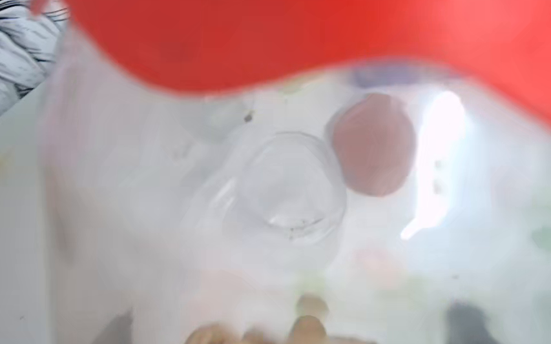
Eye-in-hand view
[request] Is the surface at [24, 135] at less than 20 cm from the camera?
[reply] no
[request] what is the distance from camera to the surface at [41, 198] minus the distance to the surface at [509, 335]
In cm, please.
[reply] 10.7 cm
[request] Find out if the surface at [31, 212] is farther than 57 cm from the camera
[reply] no
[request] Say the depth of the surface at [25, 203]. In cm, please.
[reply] 44.2 cm
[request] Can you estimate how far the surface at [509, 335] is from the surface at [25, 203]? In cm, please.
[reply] 43.9 cm
